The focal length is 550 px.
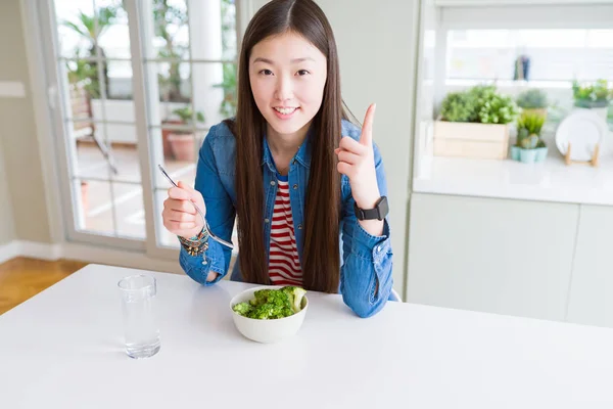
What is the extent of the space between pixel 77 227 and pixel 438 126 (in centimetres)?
223

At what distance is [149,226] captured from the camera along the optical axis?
3.11m

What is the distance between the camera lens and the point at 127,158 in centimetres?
545

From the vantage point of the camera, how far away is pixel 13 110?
3189 millimetres

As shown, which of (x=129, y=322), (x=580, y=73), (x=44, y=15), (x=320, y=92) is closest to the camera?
(x=129, y=322)

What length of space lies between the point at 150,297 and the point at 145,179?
2141 millimetres

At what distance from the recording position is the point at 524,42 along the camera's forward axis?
2.46 metres

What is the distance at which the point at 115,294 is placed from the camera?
1.20 m

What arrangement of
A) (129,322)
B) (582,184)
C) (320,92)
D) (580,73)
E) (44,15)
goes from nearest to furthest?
(129,322), (320,92), (582,184), (580,73), (44,15)

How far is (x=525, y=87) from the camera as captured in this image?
8.20 ft

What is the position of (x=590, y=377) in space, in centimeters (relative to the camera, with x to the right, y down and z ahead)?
(46, 28, 90)

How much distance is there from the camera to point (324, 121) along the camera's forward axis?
50.3 inches

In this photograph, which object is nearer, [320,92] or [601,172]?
[320,92]

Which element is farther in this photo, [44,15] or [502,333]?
[44,15]

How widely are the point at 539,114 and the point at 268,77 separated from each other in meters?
1.74

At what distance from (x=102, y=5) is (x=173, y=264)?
1.47 metres

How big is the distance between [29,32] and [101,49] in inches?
15.3

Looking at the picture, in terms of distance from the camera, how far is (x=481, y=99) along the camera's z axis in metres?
2.44

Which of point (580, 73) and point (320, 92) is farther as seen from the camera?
point (580, 73)

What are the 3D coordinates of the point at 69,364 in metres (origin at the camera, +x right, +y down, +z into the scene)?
(-0.40, 0.27, 0.93)

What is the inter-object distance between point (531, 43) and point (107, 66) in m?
2.31

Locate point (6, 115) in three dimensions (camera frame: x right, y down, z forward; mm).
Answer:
(-1735, -517, 3205)

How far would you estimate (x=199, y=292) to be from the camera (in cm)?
120
